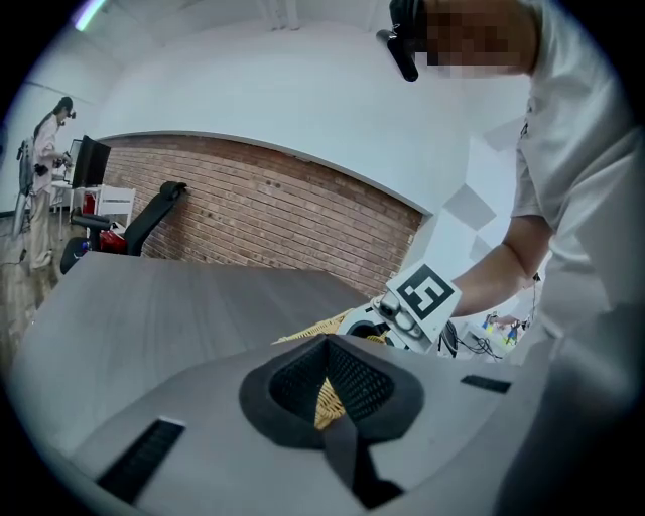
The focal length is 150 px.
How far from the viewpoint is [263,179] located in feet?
3.159

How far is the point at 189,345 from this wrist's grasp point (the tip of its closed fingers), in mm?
295

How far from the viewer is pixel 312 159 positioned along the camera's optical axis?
865 mm

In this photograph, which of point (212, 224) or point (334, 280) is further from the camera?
point (212, 224)

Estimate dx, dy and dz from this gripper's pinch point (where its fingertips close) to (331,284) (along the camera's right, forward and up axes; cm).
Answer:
(3.9, 72.7, -9.1)

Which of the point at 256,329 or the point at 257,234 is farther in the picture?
the point at 257,234

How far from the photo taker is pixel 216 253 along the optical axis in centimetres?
105.4

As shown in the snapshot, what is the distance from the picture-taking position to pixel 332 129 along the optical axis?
0.782 meters

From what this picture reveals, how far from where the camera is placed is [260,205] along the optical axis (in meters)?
0.998

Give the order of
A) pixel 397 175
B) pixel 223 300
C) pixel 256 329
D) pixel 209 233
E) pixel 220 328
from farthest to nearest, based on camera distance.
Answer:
pixel 209 233, pixel 397 175, pixel 223 300, pixel 256 329, pixel 220 328

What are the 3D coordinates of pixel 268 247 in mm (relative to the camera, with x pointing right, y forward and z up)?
(-387, 1057, 81)

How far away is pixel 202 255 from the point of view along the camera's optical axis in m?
1.054

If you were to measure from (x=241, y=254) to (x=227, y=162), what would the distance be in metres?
0.711

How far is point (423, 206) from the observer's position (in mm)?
882

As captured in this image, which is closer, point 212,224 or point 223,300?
point 223,300

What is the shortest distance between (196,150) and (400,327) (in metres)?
1.668

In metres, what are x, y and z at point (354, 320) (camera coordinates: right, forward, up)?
(0.048, 0.218, -0.094)

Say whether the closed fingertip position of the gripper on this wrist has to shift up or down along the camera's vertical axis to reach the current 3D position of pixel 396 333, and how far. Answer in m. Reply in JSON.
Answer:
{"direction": "down", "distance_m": 0.045}

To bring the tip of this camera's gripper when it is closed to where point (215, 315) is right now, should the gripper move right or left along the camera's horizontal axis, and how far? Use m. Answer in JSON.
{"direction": "left", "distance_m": 0.264}

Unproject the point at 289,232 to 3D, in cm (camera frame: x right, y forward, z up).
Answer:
(-22.9, 104.1, 18.4)

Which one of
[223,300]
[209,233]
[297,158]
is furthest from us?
[209,233]

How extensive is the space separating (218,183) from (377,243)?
1275 millimetres

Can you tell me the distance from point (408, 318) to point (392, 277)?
105.3 centimetres

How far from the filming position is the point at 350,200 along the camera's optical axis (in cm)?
100.8

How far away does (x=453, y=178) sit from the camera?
2.452 ft

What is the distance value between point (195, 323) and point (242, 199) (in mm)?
969

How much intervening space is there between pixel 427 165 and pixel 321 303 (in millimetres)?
1112
